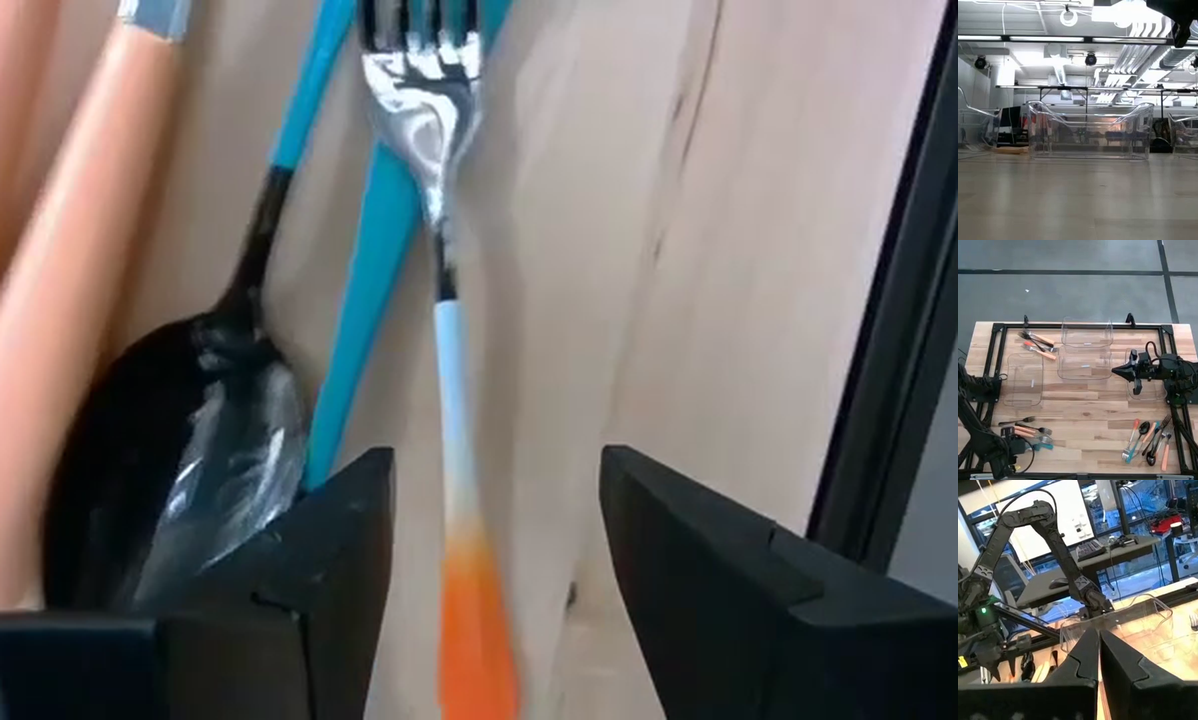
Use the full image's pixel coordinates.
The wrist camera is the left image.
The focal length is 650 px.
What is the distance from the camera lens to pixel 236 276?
0.405ft

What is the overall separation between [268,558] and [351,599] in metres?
0.013

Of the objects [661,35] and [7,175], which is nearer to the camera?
[7,175]

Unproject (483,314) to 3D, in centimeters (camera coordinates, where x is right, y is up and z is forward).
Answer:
(0.1, 0.9, 13.7)

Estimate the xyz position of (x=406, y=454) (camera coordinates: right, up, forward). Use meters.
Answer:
(-0.016, -0.021, 0.139)

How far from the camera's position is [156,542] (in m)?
0.123

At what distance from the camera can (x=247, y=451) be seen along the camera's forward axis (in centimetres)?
12.5

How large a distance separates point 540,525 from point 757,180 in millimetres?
89

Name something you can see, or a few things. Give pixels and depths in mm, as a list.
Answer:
- teal handle (372, 238): 125 mm
- glossy black spoon (213, 432): 124 mm

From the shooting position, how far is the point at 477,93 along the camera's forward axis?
12.3 cm

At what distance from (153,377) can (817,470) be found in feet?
0.490

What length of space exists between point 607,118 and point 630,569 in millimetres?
89

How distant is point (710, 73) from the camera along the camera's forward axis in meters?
0.135

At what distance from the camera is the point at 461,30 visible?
120 millimetres

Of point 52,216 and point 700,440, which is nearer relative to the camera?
point 52,216

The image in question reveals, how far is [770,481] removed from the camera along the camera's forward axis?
0.155m

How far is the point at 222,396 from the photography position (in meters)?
0.125

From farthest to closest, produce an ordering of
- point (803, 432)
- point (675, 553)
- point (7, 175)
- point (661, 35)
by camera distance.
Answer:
1. point (803, 432)
2. point (661, 35)
3. point (7, 175)
4. point (675, 553)
